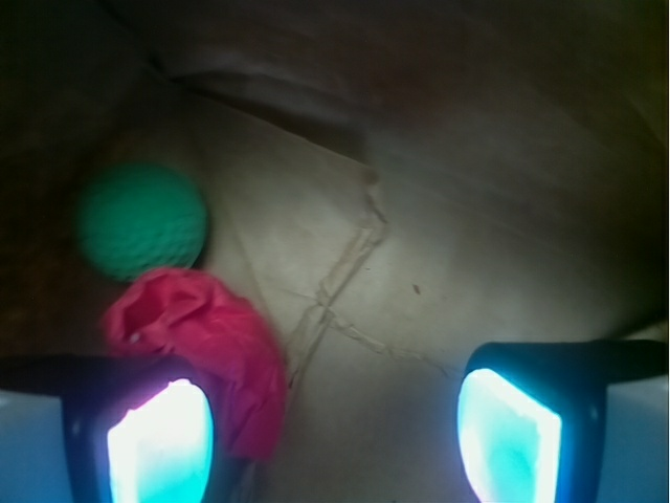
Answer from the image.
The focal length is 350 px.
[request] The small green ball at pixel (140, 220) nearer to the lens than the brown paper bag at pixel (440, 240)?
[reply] yes
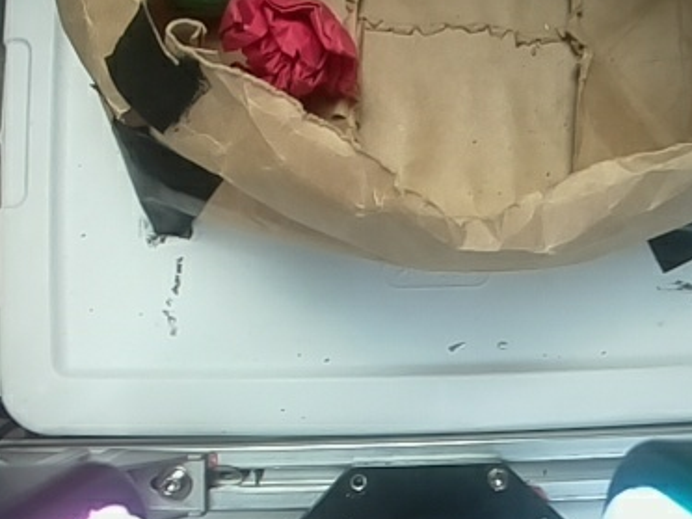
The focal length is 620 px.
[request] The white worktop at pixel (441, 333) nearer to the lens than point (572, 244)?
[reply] no
